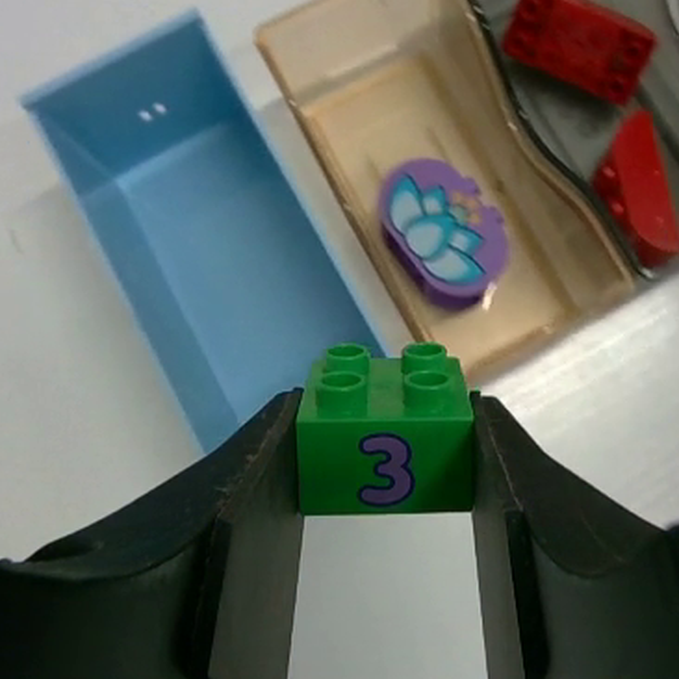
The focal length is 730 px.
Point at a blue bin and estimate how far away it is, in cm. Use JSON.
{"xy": [236, 290], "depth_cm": 32.5}
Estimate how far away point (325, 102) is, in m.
0.341
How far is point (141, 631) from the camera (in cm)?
5.6
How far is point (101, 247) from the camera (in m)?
0.255
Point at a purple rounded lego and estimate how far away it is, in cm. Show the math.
Position in the image: (446, 236)
Edge pixels: (399, 167), (487, 287)
Apparent size = √((487 - 399)² + (287 - 167)²) = 149 px
True size ≈ 6.2 cm
Depth = focal length · true size / apparent size = 730 · 6.2 / 149 = 30.4 cm
